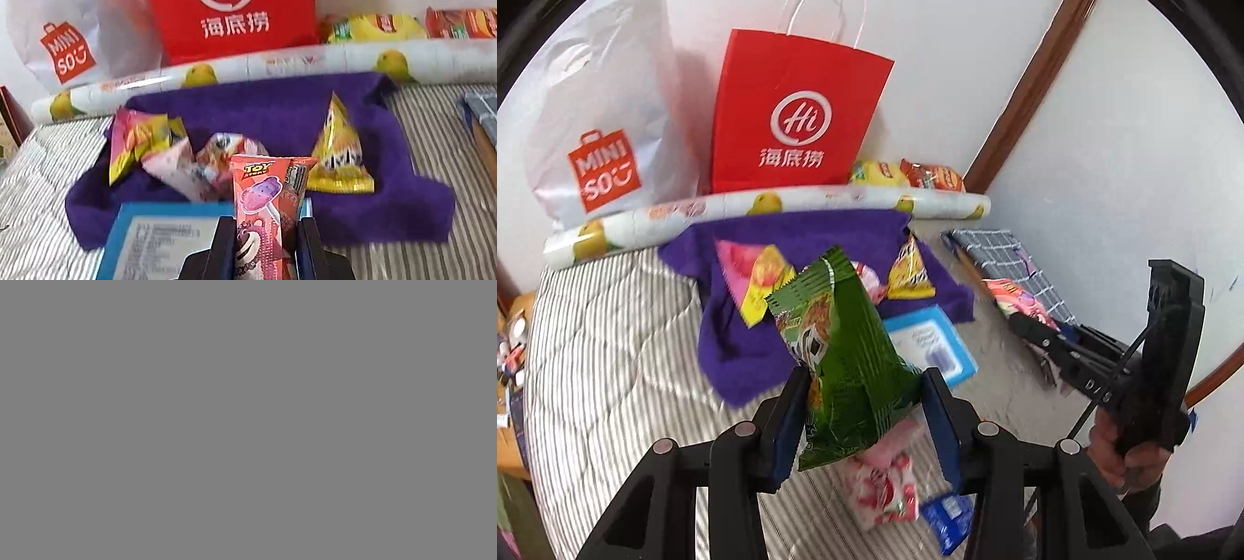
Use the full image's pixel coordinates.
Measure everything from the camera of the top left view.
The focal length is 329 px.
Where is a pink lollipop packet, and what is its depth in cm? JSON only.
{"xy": [260, 260], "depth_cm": 10.0}
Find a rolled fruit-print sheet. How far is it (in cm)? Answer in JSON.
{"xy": [446, 58], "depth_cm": 37.8}
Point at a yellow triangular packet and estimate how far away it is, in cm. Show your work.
Location: (340, 153)
Endpoints: (340, 102), (340, 194)
Apparent size = 194 - 102 = 92 px
Actual size ≈ 8.5 cm
Distance from the camera = focal length × actual size / apparent size = 329 × 8.5 / 92 = 30.4 cm
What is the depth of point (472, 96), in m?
0.328
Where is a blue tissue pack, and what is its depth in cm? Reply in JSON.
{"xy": [154, 249], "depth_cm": 21.7}
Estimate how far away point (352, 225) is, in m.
0.252
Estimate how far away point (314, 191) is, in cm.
30.3
